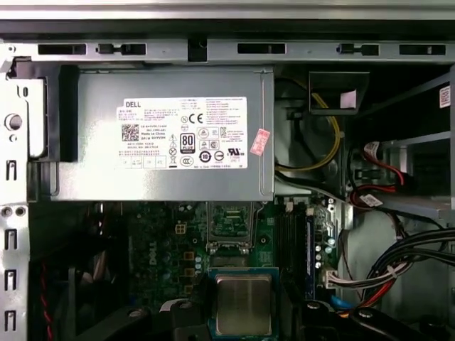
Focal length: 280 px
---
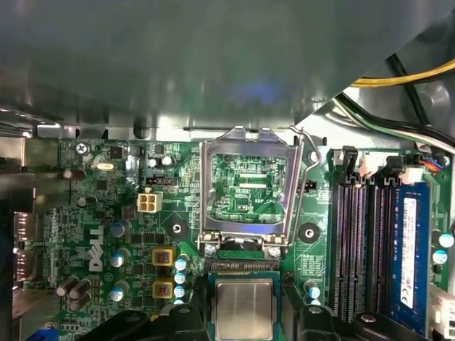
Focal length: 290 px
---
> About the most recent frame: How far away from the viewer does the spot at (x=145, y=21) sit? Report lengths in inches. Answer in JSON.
{"result_in": 2.0}
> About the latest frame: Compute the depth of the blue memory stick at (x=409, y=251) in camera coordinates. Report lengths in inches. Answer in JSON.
{"result_in": 5.5}
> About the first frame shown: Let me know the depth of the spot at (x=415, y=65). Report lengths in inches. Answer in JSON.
{"result_in": 6.4}
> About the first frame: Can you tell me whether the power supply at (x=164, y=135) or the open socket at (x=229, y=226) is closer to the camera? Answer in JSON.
{"result": "power supply"}
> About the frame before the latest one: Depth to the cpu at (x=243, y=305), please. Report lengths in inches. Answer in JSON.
{"result_in": 5.8}
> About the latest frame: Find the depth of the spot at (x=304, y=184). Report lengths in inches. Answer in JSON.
{"result_in": 6.2}
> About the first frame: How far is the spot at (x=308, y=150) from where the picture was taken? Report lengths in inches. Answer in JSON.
{"result_in": 12.5}
